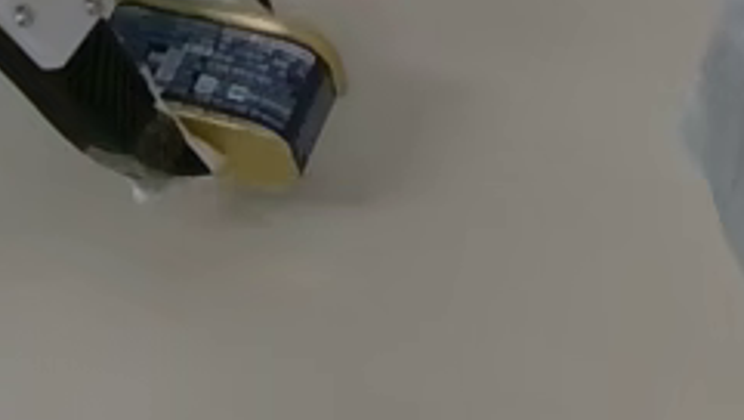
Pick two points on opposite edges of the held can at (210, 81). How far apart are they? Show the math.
Real size ≈ 5.4 cm
Opposite edges: (185, 136), (247, 5)
Apparent size = sqrt((247 - 185)^2 + (136 - 5)^2) = 145 px
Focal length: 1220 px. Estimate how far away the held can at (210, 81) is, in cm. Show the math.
Depth = focal length * real size / apparent size = 1220 * 5.4 / 145 = 45.4 cm
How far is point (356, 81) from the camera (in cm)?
57.2
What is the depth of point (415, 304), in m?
0.50
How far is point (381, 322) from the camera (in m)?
0.49
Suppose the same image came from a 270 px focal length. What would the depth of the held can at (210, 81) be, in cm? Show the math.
Depth = focal length * real size / apparent size = 270 * 5.4 / 145 = 10.1 cm
